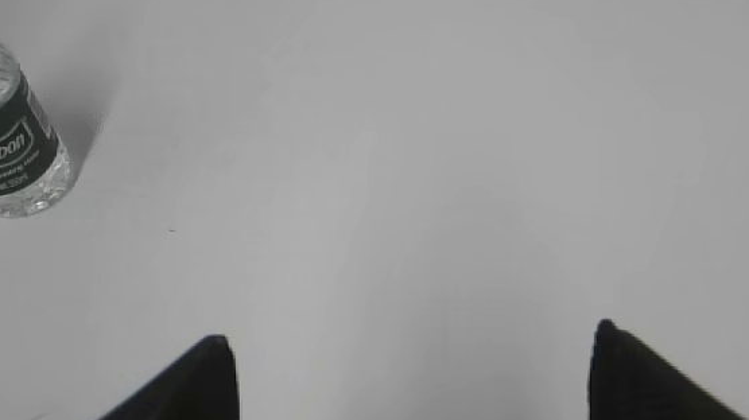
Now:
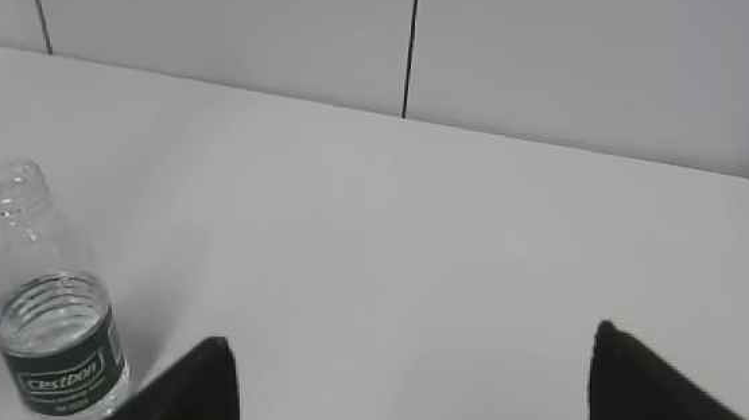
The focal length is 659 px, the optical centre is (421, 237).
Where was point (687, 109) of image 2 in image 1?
out of view
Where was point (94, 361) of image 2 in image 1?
[21, 132]
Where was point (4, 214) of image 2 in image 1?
out of view
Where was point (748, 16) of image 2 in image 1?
out of view
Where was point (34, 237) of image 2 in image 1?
out of view
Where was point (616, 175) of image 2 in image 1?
out of view
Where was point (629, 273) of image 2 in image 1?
[581, 6]
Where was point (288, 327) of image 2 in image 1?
[228, 95]
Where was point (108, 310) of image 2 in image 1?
[21, 78]
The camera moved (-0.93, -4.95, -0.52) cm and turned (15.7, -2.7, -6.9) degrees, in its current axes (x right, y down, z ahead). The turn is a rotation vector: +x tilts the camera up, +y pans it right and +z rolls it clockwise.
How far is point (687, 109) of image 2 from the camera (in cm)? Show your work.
Match in image 1: out of view, so can't triangulate
Depth ≈ 66.2 cm
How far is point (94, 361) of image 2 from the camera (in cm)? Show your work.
Match in image 1: (21, 132)
Lens distortion: small
Without the rotation = (21, 132) rotated by (-15.7, 2.7, 6.9) degrees = (72, 270)
Disparity in y = 270 − 361 = -91 px
Pixels from centre = 270 − 237 = 33 px
Depth = (focal length × move down − pixels from centre × move ahead) / disparity = (659 × (-4.95) − 33 × (-0.52)) / (-91) = (-3262.05 − (-17.16)) / (-91) = -3244.89 / (-91) = 35.7 cm
